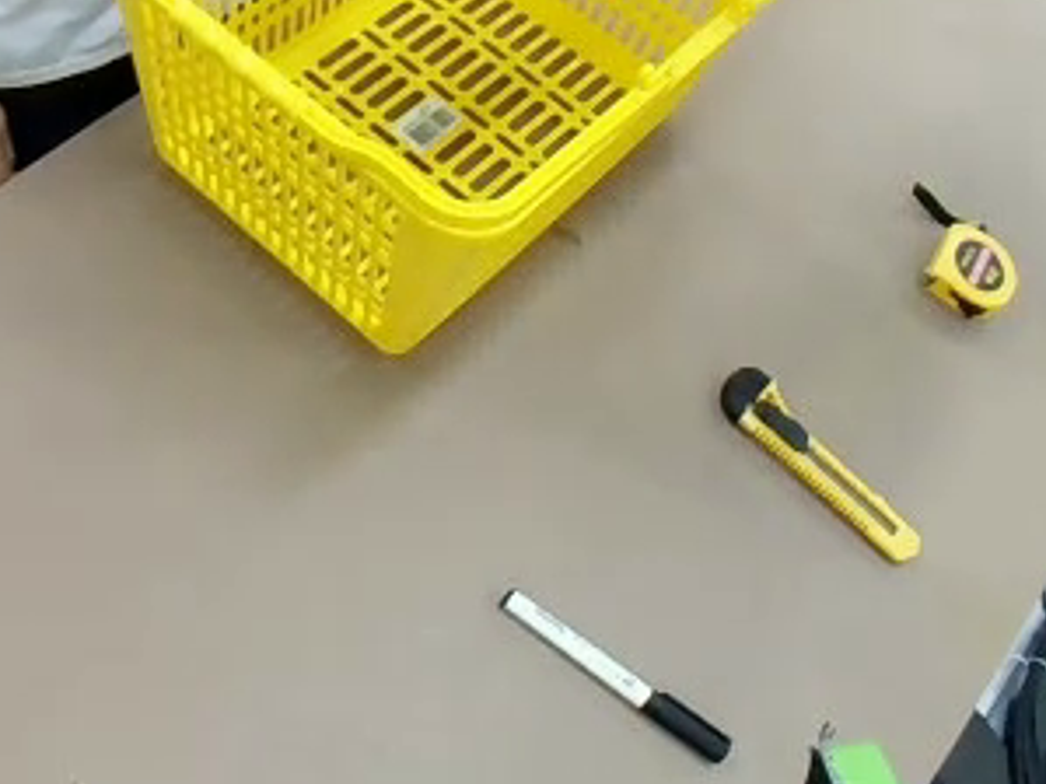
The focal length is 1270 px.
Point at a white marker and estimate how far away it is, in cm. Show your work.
Location: (613, 673)
Edge pixels: (505, 600), (725, 754)
Size in the image = √((725 - 505)² + (754 - 600)²) = 269 px
True size ≈ 13.7 cm
Distance = focal length · true size / size in the image = 1270 · 13.7 / 269 = 64.7 cm
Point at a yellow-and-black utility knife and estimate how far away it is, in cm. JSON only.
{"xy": [820, 467], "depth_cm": 67.8}
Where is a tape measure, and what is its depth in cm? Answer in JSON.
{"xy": [963, 267], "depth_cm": 74.9}
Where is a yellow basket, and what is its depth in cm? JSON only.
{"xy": [292, 117], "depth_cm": 51.1}
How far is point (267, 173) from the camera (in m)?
0.595
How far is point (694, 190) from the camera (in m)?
0.762
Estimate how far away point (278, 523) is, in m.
0.626
